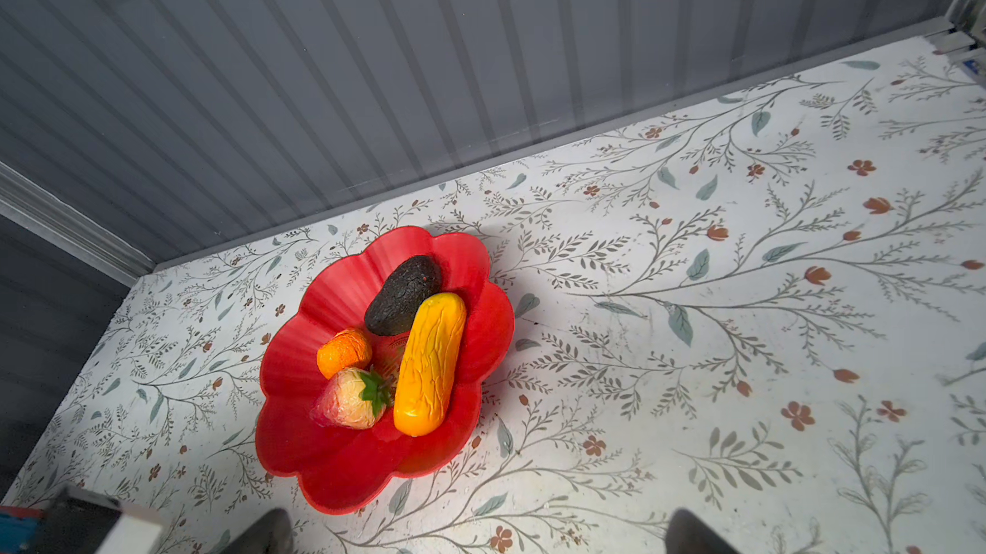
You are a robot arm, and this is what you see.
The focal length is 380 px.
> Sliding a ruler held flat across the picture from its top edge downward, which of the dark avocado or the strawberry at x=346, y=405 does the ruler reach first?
The dark avocado.
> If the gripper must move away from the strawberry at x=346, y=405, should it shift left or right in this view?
Right.
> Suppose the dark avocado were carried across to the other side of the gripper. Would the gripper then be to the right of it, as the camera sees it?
No.
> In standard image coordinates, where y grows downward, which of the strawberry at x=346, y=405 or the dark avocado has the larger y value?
The strawberry.
